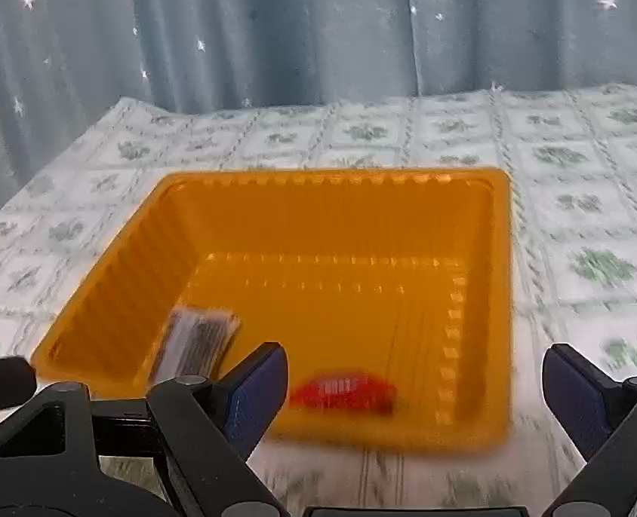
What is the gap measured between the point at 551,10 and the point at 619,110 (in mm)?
178

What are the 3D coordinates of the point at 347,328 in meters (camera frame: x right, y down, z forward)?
(0.019, 0.047, 0.377)

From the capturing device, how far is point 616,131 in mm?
528

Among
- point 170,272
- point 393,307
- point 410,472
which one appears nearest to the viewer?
point 410,472

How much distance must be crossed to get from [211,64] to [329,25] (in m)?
0.192

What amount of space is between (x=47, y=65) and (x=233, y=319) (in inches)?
25.81

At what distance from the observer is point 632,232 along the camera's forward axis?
39.3 centimetres

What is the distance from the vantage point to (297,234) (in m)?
0.432

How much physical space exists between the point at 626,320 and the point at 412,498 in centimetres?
18.2

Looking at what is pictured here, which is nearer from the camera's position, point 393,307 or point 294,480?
point 294,480

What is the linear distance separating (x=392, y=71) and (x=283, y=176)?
1.136ft

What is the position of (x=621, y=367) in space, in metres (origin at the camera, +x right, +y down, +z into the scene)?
(0.180, 0.069, 0.302)

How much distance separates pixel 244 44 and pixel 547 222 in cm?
52.3

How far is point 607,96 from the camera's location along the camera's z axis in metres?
0.602

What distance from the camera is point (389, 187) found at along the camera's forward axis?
391 millimetres

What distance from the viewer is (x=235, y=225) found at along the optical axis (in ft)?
1.466

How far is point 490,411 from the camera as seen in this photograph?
9.26 inches

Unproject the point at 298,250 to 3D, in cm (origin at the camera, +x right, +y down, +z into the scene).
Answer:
(-1.6, -0.6, 44.0)

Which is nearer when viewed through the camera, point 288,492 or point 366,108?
point 288,492

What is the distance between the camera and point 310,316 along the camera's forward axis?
393 millimetres

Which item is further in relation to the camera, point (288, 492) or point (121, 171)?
point (121, 171)

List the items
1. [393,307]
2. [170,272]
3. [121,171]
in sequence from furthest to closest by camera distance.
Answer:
[121,171] → [170,272] → [393,307]

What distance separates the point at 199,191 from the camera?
1.449 ft
